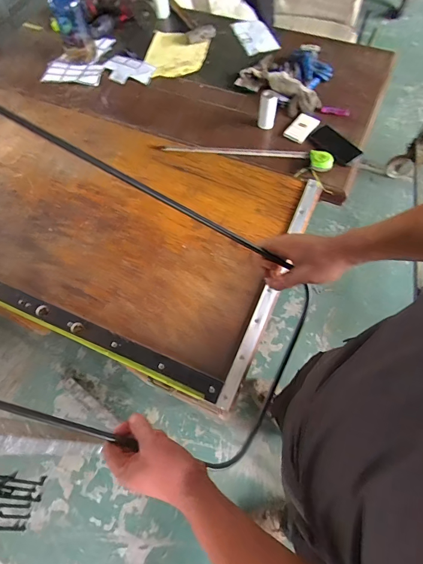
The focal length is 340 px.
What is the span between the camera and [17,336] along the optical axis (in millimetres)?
1585

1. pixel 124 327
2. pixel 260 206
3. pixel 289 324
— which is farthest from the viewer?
pixel 289 324

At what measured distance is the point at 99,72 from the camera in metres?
1.19

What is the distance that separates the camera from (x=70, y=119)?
42.89 inches

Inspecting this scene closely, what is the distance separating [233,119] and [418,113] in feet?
5.44

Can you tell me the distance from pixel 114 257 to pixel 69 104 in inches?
25.99

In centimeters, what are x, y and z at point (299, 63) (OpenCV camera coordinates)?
(28.7, -71.1, 111.5)

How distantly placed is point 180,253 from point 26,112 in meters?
0.78

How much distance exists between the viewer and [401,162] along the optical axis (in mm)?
1806

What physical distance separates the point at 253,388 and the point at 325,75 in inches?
46.88

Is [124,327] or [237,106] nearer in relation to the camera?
[124,327]

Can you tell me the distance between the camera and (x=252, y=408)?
1.42m

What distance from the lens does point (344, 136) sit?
1.02 m

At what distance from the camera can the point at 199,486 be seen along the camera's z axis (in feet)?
1.37

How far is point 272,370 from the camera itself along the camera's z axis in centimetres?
146.8

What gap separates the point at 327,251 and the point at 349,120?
73.6cm

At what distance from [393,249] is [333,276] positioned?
0.298 feet

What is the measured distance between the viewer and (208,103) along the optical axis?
109.7 centimetres

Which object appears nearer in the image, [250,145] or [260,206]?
[260,206]

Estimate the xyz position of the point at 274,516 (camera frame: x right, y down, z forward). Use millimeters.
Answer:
(216, 810, 1185)

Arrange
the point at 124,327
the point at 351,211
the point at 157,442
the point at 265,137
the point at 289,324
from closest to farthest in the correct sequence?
the point at 157,442 < the point at 124,327 < the point at 265,137 < the point at 289,324 < the point at 351,211

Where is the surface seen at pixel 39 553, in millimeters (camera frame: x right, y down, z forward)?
(-604, 955, 1207)

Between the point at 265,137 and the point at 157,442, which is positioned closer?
the point at 157,442
